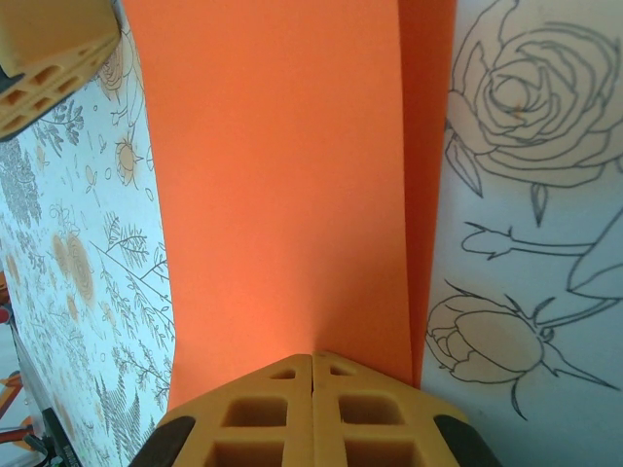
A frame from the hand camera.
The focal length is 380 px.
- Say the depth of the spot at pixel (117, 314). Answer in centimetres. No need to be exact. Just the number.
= 20
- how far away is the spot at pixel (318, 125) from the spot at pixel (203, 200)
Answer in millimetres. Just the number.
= 50
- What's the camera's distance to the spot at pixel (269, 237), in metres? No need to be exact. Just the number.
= 0.09
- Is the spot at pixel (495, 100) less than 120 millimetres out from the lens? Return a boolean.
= true
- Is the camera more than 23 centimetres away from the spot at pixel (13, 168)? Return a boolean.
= true
